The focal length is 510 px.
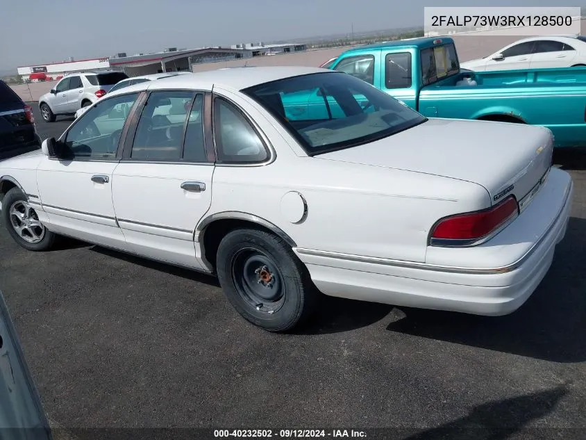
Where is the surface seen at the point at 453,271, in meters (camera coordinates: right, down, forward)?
(0.79, 0.25, 2.54)

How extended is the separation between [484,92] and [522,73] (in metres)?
1.79

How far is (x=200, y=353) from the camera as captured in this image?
10.7 ft

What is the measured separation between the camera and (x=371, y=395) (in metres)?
2.73

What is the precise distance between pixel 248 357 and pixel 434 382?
1.12 meters

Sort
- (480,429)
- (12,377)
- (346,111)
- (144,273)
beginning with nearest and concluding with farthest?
(12,377) < (480,429) < (346,111) < (144,273)

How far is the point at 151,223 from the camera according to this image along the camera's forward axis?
12.2ft

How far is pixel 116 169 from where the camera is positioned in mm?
3874

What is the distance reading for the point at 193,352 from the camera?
10.8 ft

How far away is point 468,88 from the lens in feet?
19.4

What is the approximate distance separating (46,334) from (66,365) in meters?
0.51

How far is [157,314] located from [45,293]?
121 centimetres

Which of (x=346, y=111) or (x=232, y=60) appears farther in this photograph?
(x=232, y=60)

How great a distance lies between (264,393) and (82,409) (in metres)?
1.03

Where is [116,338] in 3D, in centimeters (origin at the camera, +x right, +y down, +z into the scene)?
(-123, 82, 356)

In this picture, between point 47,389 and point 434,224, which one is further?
point 47,389

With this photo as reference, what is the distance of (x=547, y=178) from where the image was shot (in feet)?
11.1

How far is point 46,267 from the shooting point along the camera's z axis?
4.88 metres

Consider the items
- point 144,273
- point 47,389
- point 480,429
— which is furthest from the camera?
point 144,273

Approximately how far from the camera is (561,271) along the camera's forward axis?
12.5 feet

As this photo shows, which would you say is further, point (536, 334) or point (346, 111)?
point (346, 111)

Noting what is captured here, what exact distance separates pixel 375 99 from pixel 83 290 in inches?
113

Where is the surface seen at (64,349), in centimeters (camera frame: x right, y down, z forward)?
(-155, 88, 348)
